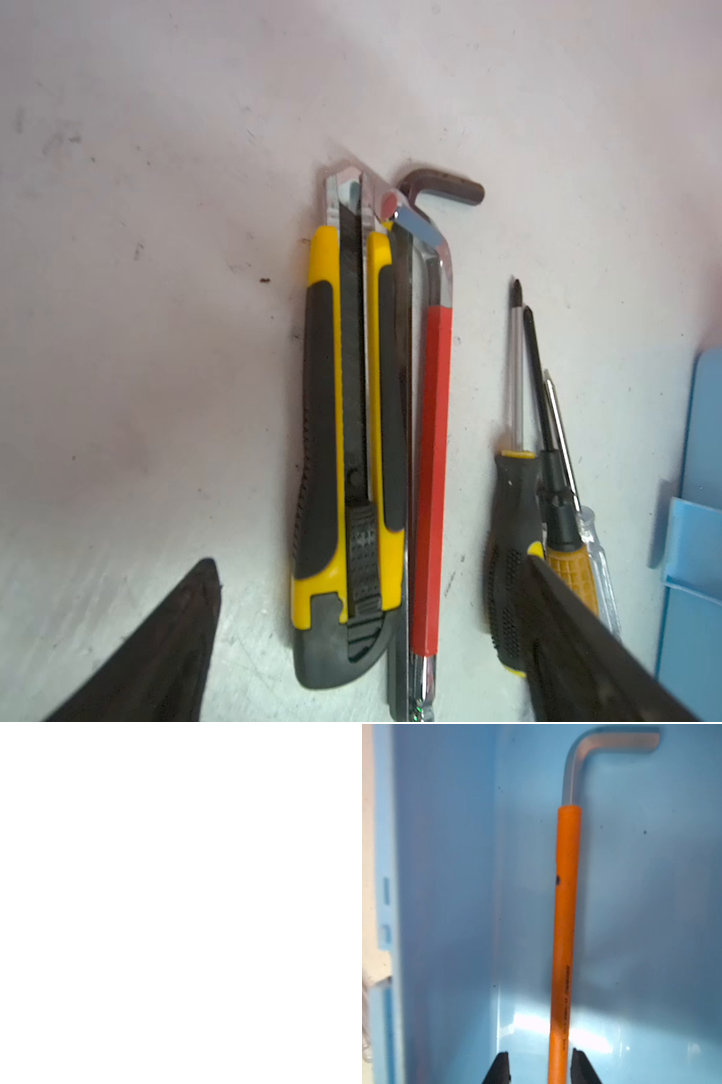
Q1. Is the orange hex key at (564, 922) leftward or rightward of the gripper?
A1. Right.

Q2. On the wrist camera, does the arm need to shift up or down to be pointed dead at the orange hex key at (564, 922)?
A2. Up.

